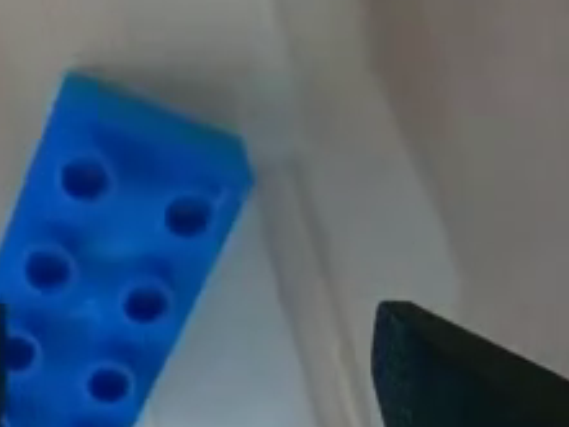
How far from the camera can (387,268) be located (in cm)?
16.9

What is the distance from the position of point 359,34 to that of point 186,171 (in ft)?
0.14

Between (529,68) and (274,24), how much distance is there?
0.05 metres

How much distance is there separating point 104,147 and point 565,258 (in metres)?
0.10

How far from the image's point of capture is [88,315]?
135 mm

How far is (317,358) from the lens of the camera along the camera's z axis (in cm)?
17.6

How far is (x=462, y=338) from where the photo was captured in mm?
99

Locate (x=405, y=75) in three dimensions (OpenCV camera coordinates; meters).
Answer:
(0.021, -0.025, 0.154)

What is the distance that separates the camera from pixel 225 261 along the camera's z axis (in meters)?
0.16

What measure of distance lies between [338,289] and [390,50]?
0.05 meters

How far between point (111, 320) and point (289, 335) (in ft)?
0.15

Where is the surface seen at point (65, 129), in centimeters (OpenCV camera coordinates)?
(-3.5, -1.3, 12.9)

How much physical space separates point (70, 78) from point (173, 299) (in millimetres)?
41

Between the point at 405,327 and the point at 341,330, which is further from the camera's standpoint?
the point at 341,330

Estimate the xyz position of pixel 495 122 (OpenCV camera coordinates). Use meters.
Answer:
(0.037, -0.017, 0.160)

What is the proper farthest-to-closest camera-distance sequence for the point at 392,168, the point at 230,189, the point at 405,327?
the point at 392,168, the point at 230,189, the point at 405,327

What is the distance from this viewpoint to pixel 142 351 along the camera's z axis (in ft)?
0.45

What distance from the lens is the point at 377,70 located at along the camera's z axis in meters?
0.15

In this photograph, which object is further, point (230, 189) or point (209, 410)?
point (209, 410)

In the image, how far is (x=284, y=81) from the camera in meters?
0.15

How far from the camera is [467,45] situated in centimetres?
15.3

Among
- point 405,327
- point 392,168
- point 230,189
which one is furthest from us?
point 392,168

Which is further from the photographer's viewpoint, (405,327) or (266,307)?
(266,307)
